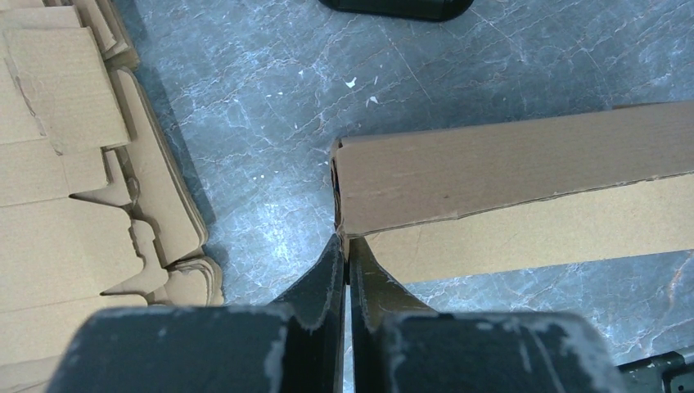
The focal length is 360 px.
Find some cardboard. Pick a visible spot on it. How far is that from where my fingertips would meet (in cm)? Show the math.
Where the fingertips would meet: at (348, 241), depth: about 14.9 cm
Cardboard: at (514, 196), depth: about 14.3 cm
Forward = object depth - fingertip depth = 14.3 - 14.9 = -0.6 cm
Right of the fingertips: about 6.7 cm
Down from the fingertips: about -1.9 cm
Distance = sqrt(forward^2 + right^2 + down^2) = sqrt((-0.6)^2 + 6.7^2 + (-1.9)^2) = 7.0 cm
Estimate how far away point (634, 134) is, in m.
0.150
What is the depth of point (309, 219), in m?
0.336
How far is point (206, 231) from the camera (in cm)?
31.7
